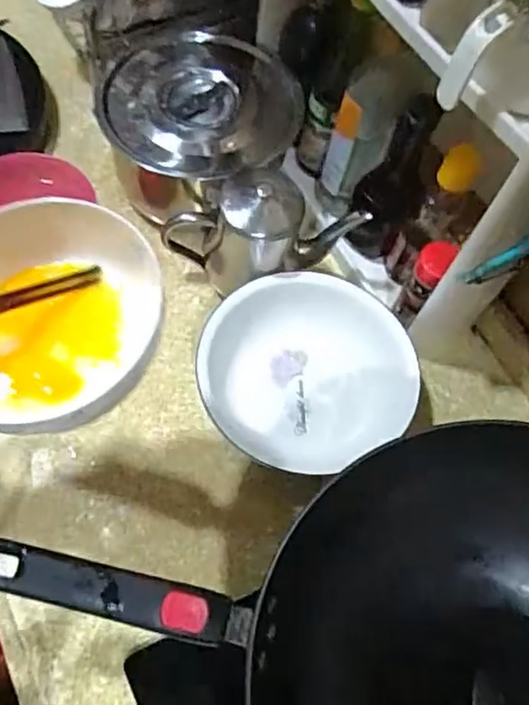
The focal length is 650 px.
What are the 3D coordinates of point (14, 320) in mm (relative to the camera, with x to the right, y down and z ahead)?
(-168, -22, 418)

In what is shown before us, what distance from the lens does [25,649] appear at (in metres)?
0.553

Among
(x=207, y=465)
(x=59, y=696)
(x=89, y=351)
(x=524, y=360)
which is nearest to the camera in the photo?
(x=89, y=351)

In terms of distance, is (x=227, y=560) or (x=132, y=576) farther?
(x=227, y=560)

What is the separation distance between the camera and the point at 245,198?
0.639 metres

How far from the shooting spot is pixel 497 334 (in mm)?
732

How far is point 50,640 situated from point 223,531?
0.180 metres

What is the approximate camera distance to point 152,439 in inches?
25.91

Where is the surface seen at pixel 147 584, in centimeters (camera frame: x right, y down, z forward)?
(-8.0, 15.3, 42.5)

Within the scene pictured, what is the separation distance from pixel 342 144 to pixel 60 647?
1.918 feet

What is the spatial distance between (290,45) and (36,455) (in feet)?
1.695

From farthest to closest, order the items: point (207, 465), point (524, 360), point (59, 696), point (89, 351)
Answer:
point (524, 360)
point (207, 465)
point (59, 696)
point (89, 351)

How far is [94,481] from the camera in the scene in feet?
2.068

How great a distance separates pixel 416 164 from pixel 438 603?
41.0 cm

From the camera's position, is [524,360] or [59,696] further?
[524,360]

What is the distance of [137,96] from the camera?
0.729 metres

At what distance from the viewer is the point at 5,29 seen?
84.1 centimetres

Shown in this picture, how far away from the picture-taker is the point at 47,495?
2.021ft

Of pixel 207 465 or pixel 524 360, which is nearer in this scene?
pixel 207 465

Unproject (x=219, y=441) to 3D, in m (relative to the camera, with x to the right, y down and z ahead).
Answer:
(-0.050, 0.090, 0.661)

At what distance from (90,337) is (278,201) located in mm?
289

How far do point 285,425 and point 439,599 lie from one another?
22.3cm

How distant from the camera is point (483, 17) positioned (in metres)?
0.432
